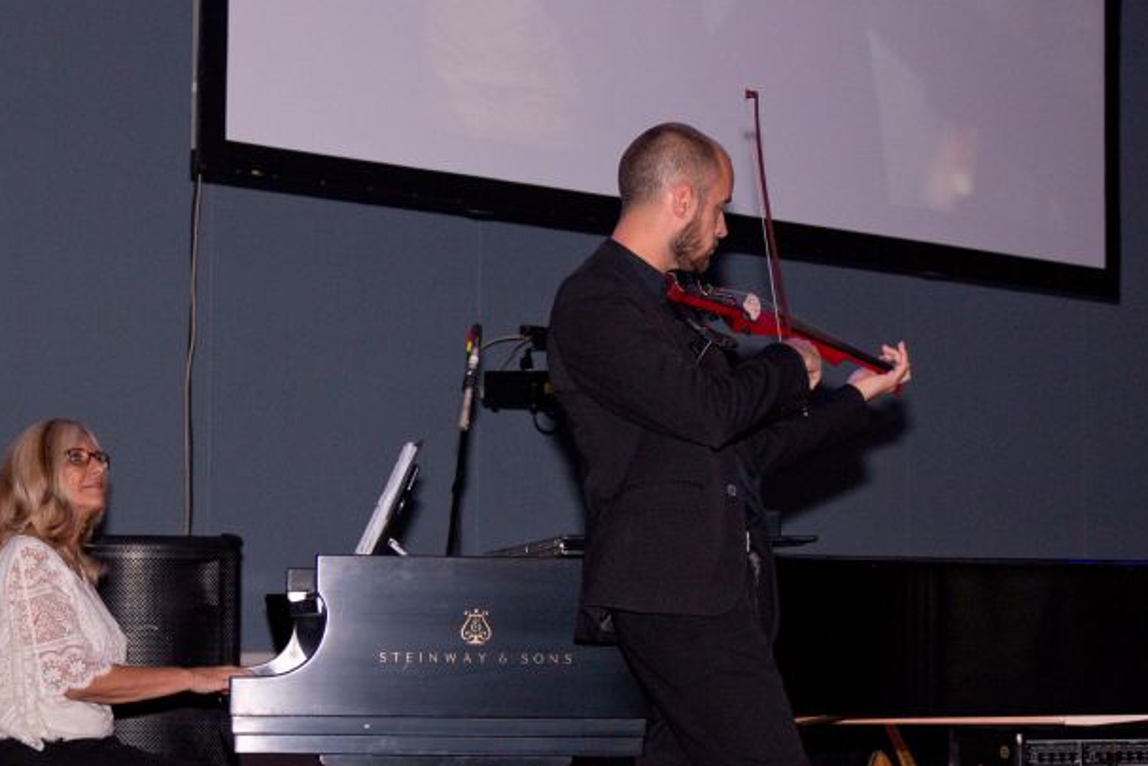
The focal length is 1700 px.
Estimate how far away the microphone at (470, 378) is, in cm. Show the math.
Edges: (476, 323), (466, 432)
True size across the view: about 25.6 cm
Apparent size = sqrt((476 - 466)^2 + (432 - 323)^2) = 109 px
Distance from the camera = focal length * true size / apparent size = 1700 * 25.6 / 109 = 399.3 cm
